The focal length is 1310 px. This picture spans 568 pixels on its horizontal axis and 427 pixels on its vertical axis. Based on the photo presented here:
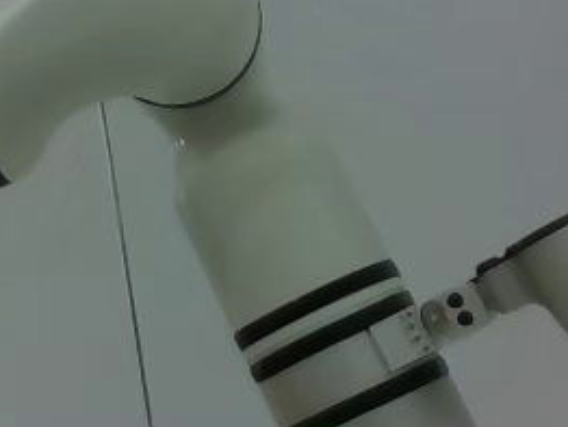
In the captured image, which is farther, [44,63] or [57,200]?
[57,200]

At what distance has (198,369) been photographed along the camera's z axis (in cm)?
81.4

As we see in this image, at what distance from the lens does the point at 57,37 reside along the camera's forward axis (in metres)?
0.39

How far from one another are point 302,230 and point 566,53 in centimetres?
48.6

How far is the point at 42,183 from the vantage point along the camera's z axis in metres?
0.80

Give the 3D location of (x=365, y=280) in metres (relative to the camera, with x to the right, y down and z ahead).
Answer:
(0.026, 0.022, 0.427)

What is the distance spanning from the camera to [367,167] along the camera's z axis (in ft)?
2.75

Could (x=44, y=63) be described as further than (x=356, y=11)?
No

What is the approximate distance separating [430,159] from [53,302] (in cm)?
25.6

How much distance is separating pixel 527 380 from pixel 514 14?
235 mm

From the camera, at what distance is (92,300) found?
800mm

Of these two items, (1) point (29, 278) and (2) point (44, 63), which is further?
(1) point (29, 278)

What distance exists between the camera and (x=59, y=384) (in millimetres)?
795

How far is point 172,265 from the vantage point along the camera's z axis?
2.661 ft

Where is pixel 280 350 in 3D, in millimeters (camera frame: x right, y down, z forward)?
(-1, 44, 425)

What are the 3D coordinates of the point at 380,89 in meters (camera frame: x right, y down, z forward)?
(0.061, -0.078, 0.842)

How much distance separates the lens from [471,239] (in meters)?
0.85

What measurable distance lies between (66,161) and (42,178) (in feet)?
0.06

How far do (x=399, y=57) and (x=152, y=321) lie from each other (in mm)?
230

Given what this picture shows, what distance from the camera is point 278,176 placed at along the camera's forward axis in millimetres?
431
